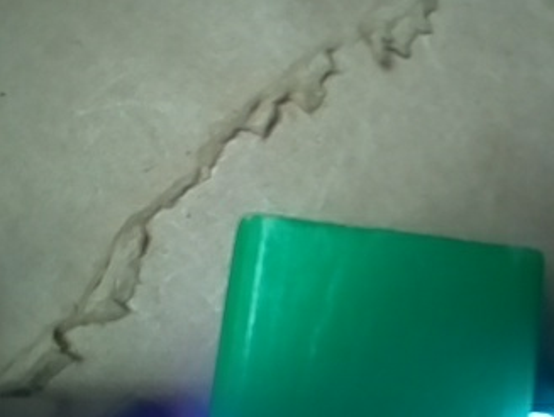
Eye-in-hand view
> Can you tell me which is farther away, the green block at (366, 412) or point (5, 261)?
point (5, 261)
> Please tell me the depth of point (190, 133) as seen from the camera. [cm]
7.0 cm
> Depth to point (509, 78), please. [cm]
6.5 cm
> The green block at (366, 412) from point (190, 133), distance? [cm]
3.9 cm
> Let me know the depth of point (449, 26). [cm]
6.7 cm
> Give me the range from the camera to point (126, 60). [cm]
7.3 cm
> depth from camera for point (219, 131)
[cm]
7.0 cm
